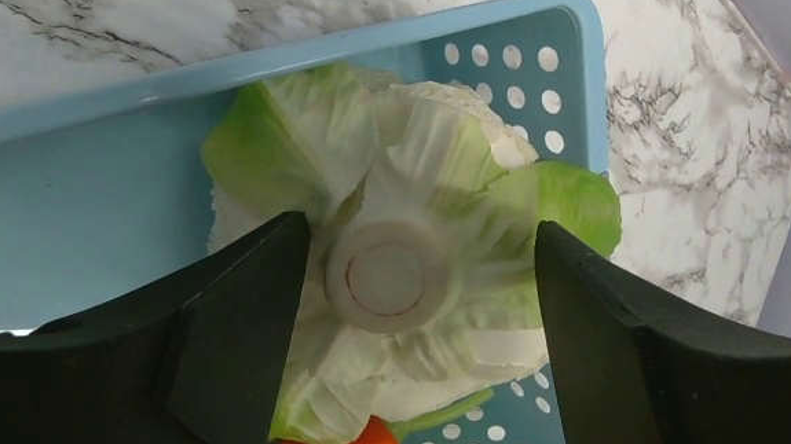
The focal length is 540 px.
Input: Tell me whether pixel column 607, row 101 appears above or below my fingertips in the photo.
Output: Above
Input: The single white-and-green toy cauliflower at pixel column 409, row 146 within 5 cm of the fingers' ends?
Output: Yes
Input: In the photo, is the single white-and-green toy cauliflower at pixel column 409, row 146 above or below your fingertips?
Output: Above
